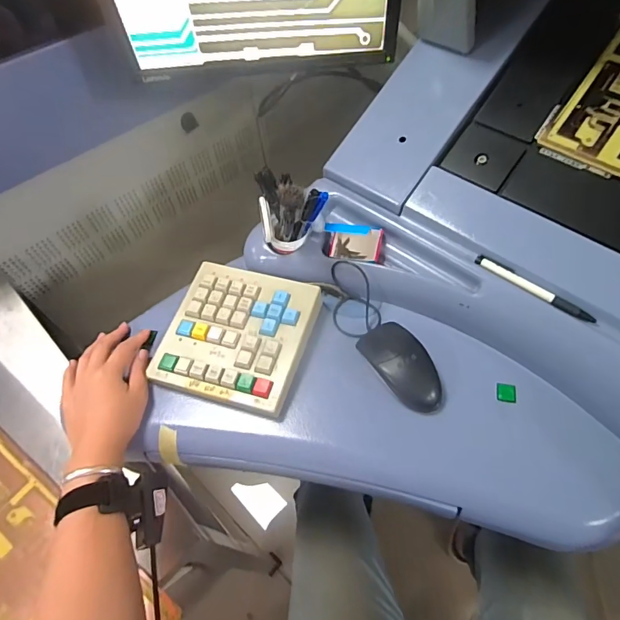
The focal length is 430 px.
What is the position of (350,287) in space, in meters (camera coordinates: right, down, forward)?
(0.052, -0.028, 0.523)

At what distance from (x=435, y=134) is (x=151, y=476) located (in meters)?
0.51

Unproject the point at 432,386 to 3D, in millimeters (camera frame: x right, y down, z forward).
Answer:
(133, 82, 453)

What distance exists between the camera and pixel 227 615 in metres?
0.98

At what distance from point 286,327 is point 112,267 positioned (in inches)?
24.57

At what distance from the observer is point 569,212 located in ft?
1.52

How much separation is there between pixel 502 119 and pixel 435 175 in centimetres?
10.3

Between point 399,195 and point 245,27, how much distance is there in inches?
12.17

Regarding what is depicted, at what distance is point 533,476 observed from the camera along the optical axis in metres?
0.45

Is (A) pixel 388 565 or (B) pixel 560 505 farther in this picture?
(A) pixel 388 565

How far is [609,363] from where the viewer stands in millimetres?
412

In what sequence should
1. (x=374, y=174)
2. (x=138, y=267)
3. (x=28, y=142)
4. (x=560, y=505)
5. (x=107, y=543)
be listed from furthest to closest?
(x=138, y=267), (x=28, y=142), (x=374, y=174), (x=560, y=505), (x=107, y=543)

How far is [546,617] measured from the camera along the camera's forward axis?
53.3 centimetres

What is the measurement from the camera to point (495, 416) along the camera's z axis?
46.5 centimetres

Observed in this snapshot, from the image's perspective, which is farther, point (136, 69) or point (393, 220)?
point (136, 69)

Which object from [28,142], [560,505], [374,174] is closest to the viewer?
[560,505]

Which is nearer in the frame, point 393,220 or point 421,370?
point 421,370

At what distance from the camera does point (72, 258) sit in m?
0.90

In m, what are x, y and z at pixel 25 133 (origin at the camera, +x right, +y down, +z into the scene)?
(-0.429, -0.268, 0.688)

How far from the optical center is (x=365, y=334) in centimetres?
49.8

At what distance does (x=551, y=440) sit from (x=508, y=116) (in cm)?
37.8

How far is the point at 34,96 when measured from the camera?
0.66 meters

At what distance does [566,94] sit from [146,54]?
532 millimetres
